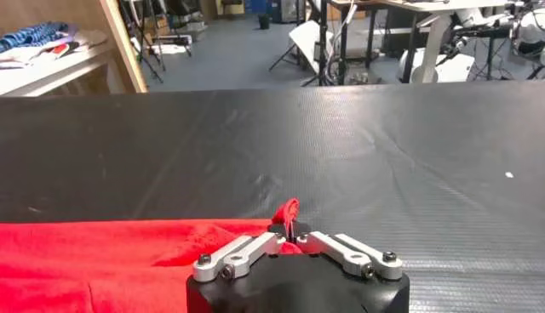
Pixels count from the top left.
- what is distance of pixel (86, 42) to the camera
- About 0.938 metres
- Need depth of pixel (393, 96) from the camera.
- About 0.432 metres
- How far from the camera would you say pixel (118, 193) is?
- About 0.287 metres
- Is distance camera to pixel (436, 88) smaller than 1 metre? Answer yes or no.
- Yes
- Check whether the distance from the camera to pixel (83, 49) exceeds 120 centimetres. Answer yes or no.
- No
